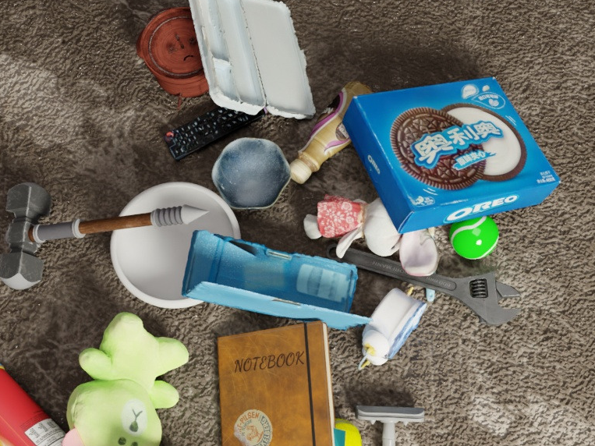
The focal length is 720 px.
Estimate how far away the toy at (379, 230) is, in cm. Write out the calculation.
Edges: (304, 221), (438, 255)
Physical span ≈ 18.9 cm
Span in pixels = √((438 − 304)² + (255 − 221)²) = 138 px
Distance from the camera = focal length × physical span / span in pixels = 720 × 18.9 / 138 = 98.6 cm
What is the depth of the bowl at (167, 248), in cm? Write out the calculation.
Edges: (111, 237), (240, 237)
Physical span ≈ 17.8 cm
Span in pixels = 240 − 111 = 129 px
Distance from the camera = focal length × physical span / span in pixels = 720 × 17.8 / 129 = 99.3 cm
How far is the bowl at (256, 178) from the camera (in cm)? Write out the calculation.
Edges: (211, 174), (290, 175)
Physical span ≈ 11.2 cm
Span in pixels = √((290 − 211)² + (175 − 174)²) = 79 px
Distance from the camera = focal length × physical span / span in pixels = 720 × 11.2 / 79 = 102.1 cm
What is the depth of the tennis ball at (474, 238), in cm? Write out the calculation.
Edges: (449, 238), (498, 238)
Physical span ≈ 6.8 cm
Span in pixels = 498 − 449 = 49 px
Distance from the camera = focal length × physical span / span in pixels = 720 × 6.8 / 49 = 99.9 cm
